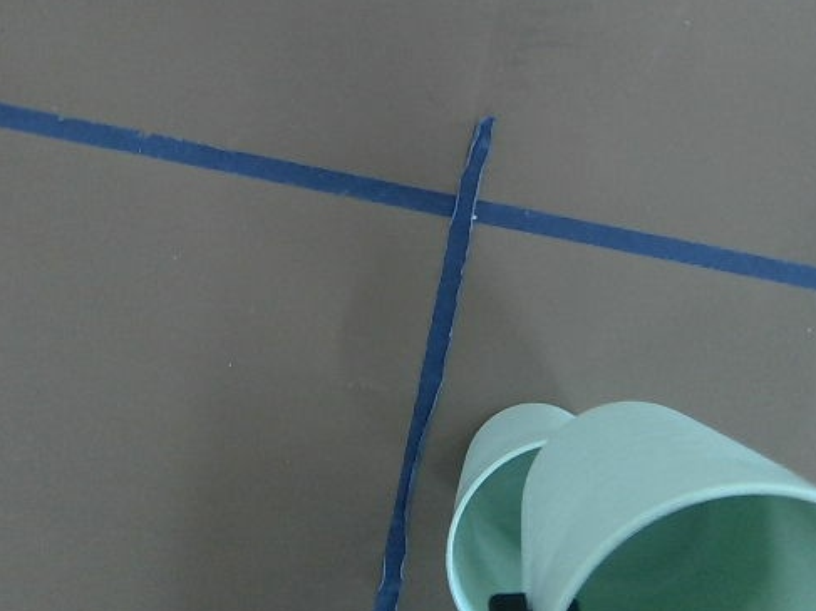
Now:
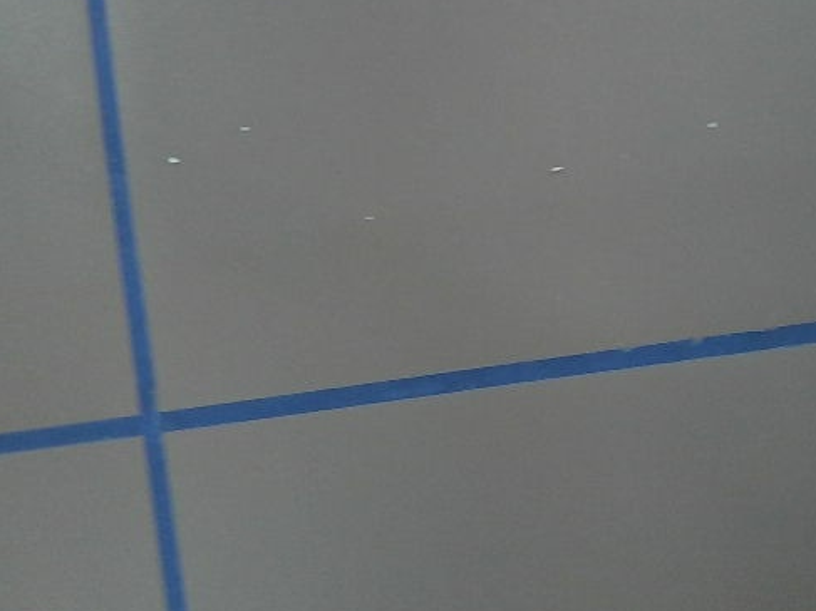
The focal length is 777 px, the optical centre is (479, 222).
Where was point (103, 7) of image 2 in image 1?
out of view
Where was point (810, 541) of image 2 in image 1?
[183, 377]
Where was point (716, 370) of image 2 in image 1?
[155, 166]
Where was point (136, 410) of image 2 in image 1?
out of view
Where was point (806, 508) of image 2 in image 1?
[193, 342]
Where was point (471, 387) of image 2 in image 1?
out of view
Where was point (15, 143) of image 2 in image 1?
out of view
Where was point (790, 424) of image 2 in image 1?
[211, 251]
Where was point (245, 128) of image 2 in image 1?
out of view
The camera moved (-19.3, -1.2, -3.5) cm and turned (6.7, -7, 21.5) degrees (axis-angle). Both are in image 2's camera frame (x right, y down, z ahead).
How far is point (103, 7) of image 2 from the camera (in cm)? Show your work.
Same point in image 1: out of view, so can't triangulate
Estimated depth ≈ 39.4 cm
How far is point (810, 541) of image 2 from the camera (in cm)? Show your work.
Same point in image 1: (183, 377)
Lens distortion: small
With the camera's turn undone = (183, 377) rotated by (-6.7, 7, -21.5) degrees = (370, 547)
Disparity in x = 370 − 810 = -440 px
Pixels from centre = 370 − 479 = -109 px
Depth = (focal length × move right − pixels from centre × move ahead) ÷ disparity = (777 × (-19.3) − (-109) × (-3.5)) ÷ (-440) = (-14996.1 − 381.5) ÷ (-440) = -15377.6 ÷ (-440) = 34.9 cm
